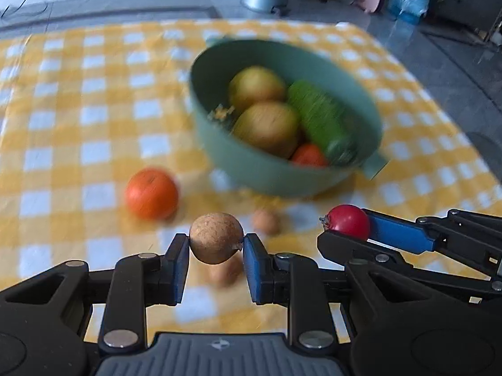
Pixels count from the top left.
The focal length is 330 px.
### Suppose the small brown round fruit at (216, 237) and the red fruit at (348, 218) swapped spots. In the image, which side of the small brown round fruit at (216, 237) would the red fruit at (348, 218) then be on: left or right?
left

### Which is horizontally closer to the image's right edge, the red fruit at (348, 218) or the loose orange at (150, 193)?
the red fruit

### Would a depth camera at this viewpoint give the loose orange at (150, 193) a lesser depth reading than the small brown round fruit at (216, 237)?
no

